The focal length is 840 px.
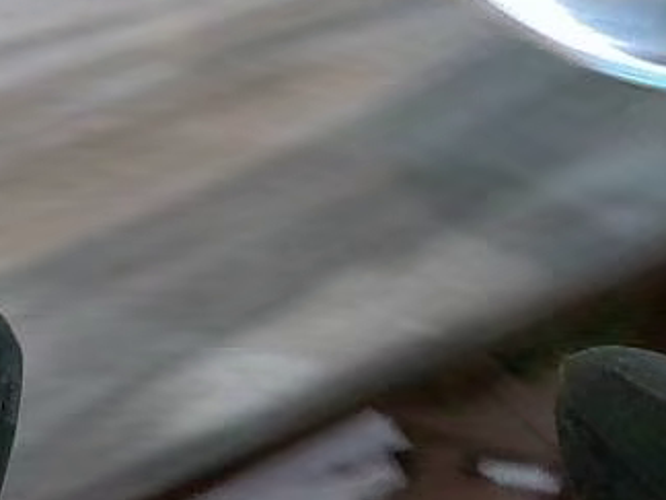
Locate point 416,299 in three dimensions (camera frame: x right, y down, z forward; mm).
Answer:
(18, 11, 193)

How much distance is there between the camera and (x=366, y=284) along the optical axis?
19.4 cm

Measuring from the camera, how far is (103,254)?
0.630 feet

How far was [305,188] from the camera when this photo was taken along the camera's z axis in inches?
8.69

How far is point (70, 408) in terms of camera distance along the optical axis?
0.158m

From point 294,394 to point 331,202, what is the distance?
0.062 metres

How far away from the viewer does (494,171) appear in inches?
9.23

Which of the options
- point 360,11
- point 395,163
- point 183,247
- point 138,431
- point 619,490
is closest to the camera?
point 619,490

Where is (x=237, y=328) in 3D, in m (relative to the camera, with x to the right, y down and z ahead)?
(-0.021, 0.017, 0.178)

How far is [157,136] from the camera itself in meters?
0.234

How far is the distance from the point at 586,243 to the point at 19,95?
16.6cm

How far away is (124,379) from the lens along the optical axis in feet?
0.541

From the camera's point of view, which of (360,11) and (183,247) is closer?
(183,247)

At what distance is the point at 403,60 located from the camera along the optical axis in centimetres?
28.1

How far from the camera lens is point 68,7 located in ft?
0.977

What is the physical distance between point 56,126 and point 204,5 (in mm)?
97

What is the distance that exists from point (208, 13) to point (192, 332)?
0.163 metres

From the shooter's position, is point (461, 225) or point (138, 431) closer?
point (138, 431)

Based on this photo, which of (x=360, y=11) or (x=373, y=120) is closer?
(x=373, y=120)

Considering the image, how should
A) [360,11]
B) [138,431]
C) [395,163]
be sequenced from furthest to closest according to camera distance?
[360,11], [395,163], [138,431]

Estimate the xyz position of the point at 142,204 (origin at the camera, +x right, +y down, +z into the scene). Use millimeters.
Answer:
(-48, -11, 208)

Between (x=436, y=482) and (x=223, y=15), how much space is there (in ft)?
2.609

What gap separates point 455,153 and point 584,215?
0.039 m
